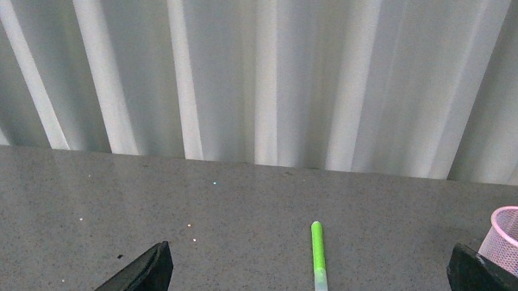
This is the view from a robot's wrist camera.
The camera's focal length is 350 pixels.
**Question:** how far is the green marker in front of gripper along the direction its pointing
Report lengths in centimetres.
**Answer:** Approximately 23.3 centimeters.

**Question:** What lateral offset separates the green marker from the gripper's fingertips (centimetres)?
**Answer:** Right: 4.8 centimeters.

